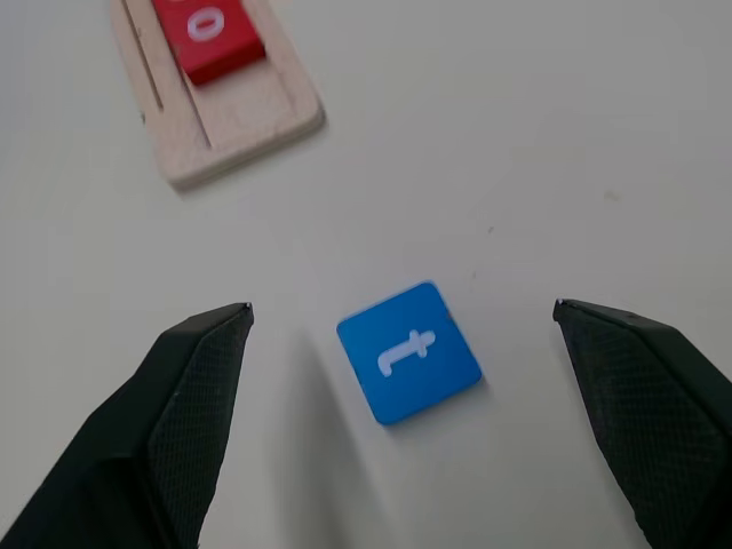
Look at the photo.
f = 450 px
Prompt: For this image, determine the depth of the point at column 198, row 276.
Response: 0.153 metres

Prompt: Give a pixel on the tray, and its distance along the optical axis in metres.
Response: column 236, row 114, 0.173 metres

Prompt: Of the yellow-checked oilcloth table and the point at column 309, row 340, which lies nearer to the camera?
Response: not in view

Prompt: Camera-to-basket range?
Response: basket not found

